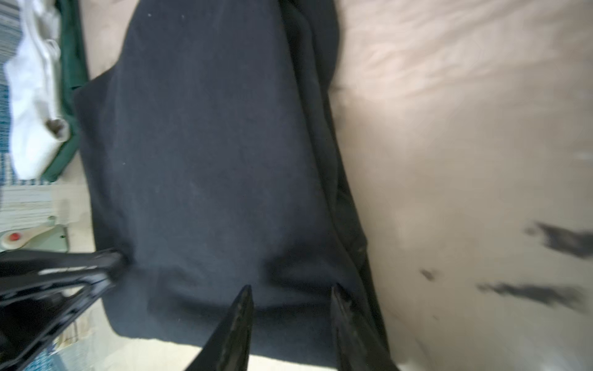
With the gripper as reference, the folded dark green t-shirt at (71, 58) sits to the left.
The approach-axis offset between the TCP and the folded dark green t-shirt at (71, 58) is 28.6 cm.
